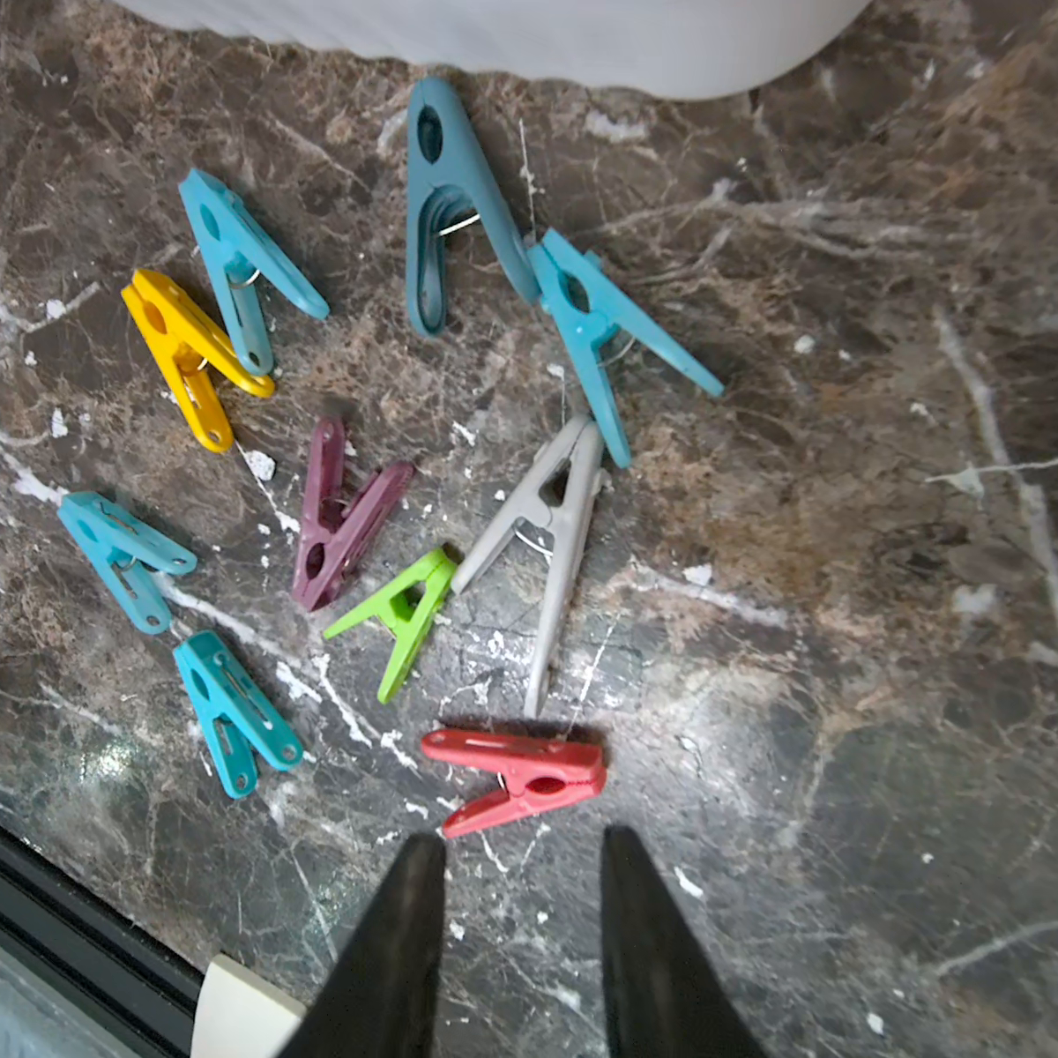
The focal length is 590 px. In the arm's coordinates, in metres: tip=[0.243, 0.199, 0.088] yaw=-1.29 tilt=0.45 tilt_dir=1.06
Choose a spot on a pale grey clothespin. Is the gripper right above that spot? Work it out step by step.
Pale grey clothespin: at (565, 540)
Where the gripper would land: (611, 675)
Gap right in the image ~ -0.011 m
Gap up in the image ~ 0.038 m
Image right, in the arm's axes = (cos(yaw), sin(yaw)) = (cos(-1.29), sin(-1.29)) = (0.277, -0.961)
Image up, in the arm's axes = (-sin(yaw), cos(yaw)) = (0.961, 0.277)
Move = gap right * image right + gap up * image up = -0.011 * (0.277, -0.961) + 0.038 * (0.961, 0.277) = (0.033, 0.021) m
Goal = tip + move = (0.243, 0.199) + (0.033, 0.021) = (0.276, 0.220) m
Distance to move = sqrt(0.033**2 + 0.021**2) = 0.039 m
Lined up (within 0.02 m)? 0.039 >= 0.02, so no
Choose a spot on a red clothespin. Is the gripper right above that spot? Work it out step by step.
Red clothespin: at (522, 774)
Where the gripper would land: (611, 675)
Gap right in the image ~ -0.023 m
Gap up in the image ~ -0.027 m
Image right, in the arm's axes = (cos(yaw), sin(yaw)) = (cos(-1.29), sin(-1.29)) = (0.277, -0.961)
Image up, in the arm's axes = (-sin(yaw), cos(yaw)) = (0.961, 0.277)
Move = gap right * image right + gap up * image up = -0.023 * (0.277, -0.961) + (-0.027) * (0.961, 0.277) = (-0.032, 0.015) m
Goal = tip + move = (0.243, 0.199) + (-0.032, 0.015) = (0.211, 0.214) m
Distance to move = sqrt((-0.032)**2 + 0.015**2) = 0.035 m
Lined up (within 0.02 m)? 0.035 >= 0.02, so no
